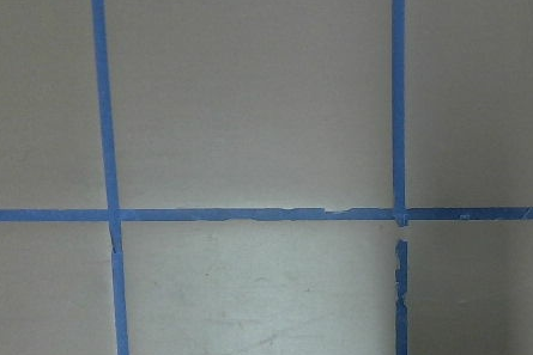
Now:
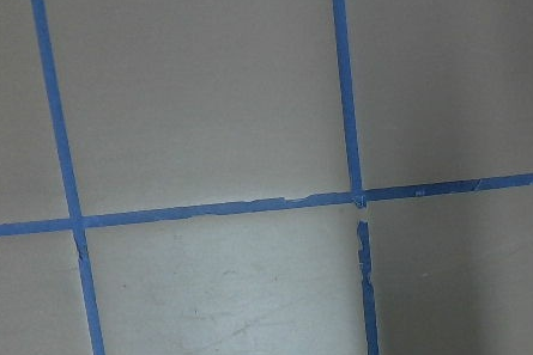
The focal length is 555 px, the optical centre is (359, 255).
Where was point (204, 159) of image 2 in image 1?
[247, 163]
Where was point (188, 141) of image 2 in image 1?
[233, 143]
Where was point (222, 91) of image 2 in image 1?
[272, 95]
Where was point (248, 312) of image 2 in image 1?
[277, 322]
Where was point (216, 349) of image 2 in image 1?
out of view
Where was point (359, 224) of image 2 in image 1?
[399, 242]
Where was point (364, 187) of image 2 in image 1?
[407, 205]
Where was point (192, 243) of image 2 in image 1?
[227, 246]
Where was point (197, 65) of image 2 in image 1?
[249, 67]
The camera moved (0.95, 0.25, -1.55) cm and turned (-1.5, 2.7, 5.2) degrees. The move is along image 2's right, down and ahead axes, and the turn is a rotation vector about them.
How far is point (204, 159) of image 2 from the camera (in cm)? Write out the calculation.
In image 1: (247, 163)
Lens distortion: small
Corrected for the turn = (247, 163) rotated by (1.5, -2.7, -5.2) degrees = (210, 159)
Parallax in x = 210 − 204 = 6 px, too small to triangulate
Depth ≈ 46.7 cm
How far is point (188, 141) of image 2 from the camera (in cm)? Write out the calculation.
In image 1: (233, 143)
Lens distortion: small
Corrected for the turn = (233, 143) rotated by (1.5, -2.7, -5.2) degrees = (194, 140)
Parallax in x = 194 − 188 = 6 px, too small to triangulate
Depth ≈ 46.4 cm
